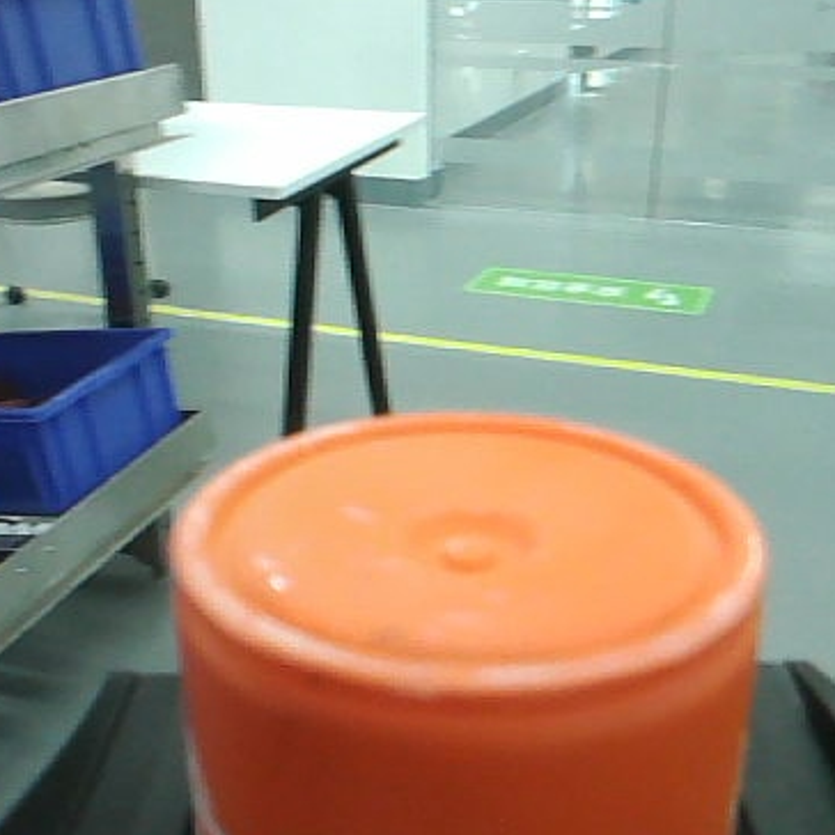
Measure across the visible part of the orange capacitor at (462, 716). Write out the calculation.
Actual size ≈ 4.0 cm
Opposite edges: (186, 716), (748, 716)
Size in the image = 748 − 186 = 562 px
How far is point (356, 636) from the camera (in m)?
0.07
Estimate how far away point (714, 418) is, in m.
2.77
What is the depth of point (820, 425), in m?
2.73
